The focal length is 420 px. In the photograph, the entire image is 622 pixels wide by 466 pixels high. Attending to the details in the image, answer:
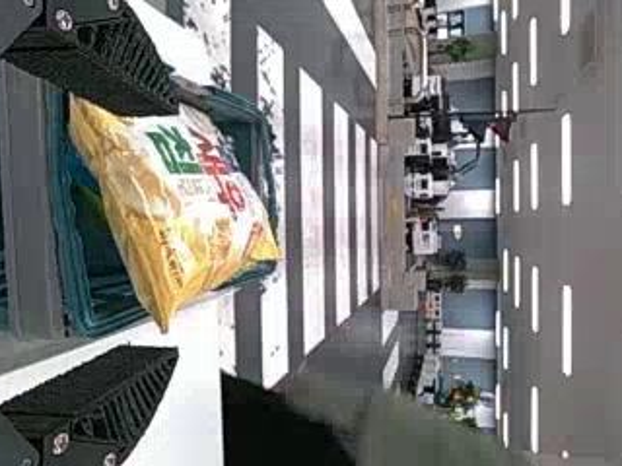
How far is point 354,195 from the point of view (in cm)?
494.2

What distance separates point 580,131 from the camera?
514.5cm

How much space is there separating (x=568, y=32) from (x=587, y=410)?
5.003 metres

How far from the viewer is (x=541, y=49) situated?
720.2cm

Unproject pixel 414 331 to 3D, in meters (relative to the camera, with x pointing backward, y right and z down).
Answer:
(-11.896, 2.981, 2.806)

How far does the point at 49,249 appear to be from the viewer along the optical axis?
0.874 ft

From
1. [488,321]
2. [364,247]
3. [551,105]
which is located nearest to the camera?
[364,247]

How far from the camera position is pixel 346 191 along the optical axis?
4.608 metres

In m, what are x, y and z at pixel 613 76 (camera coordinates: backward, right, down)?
(-4.097, 3.084, -1.599)

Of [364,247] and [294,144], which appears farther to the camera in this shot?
[364,247]

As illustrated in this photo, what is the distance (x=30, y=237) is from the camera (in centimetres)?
27.0

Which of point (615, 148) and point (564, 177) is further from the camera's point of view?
point (564, 177)

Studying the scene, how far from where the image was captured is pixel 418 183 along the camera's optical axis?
9.010 m

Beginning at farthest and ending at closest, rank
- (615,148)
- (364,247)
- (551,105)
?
(551,105) > (364,247) > (615,148)

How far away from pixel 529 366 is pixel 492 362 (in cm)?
580.8

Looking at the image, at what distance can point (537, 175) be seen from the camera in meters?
7.748

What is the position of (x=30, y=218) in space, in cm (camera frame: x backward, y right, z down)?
(-26.9, -17.4, -0.9)

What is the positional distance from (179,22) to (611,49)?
441.9cm

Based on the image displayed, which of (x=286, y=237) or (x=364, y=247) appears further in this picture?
(x=364, y=247)

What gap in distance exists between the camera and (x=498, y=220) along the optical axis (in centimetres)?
1355.3

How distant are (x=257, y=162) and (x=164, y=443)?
1.324 feet

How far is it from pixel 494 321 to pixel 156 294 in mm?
15282

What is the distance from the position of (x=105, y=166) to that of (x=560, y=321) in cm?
709.2
